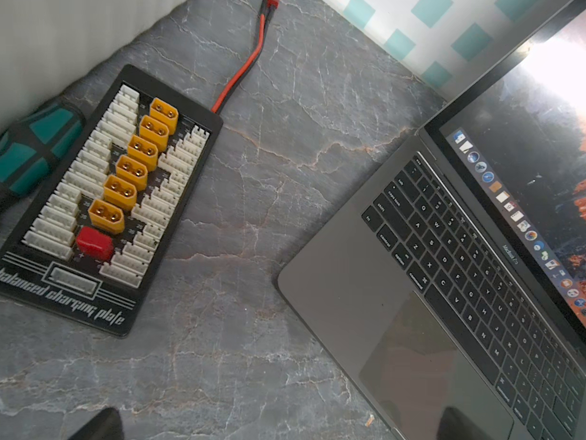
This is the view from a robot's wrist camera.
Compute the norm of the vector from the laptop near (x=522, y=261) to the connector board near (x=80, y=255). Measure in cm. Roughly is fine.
A straight line from the laptop near (x=522, y=261) to the connector board near (x=80, y=255) would be 38 cm long.

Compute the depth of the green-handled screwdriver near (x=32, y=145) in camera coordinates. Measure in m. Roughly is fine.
Measured from the camera, the green-handled screwdriver near (x=32, y=145) is 0.16 m away.

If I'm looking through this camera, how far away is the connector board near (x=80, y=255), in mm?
From the lens, the connector board near (x=80, y=255) is about 161 mm away.

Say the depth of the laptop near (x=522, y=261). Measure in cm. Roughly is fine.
The laptop near (x=522, y=261) has a depth from the camera of 32 cm.

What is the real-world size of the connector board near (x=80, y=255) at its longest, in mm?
Along its longest axis, the connector board near (x=80, y=255) measures 140 mm.

